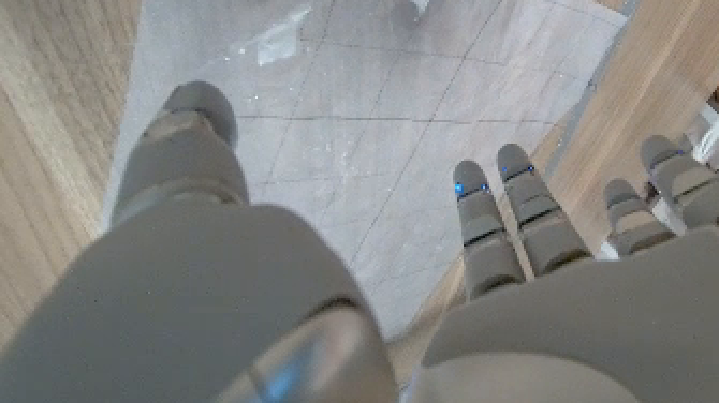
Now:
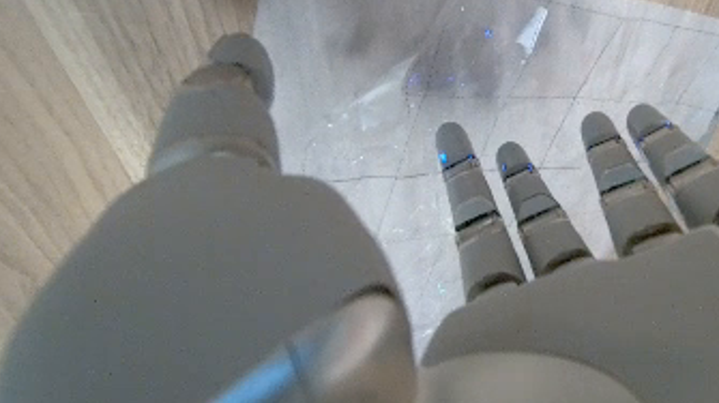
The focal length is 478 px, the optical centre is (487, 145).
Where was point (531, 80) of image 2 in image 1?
[423, 37]
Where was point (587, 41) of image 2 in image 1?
[475, 7]
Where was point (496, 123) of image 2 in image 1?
[391, 74]
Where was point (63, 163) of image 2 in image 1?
out of view
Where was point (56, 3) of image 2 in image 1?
out of view
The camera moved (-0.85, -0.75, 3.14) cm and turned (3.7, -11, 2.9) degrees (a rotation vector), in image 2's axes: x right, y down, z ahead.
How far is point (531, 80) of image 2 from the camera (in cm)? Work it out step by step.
Same point in image 1: (423, 37)
Lens distortion: small, but non-square pixels can throw off triangulation
Depth: about 25.0 cm
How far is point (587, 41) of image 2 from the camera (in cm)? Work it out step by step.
Same point in image 1: (475, 7)
Lens distortion: small, but non-square pixels can throw off triangulation
Depth: about 25.2 cm
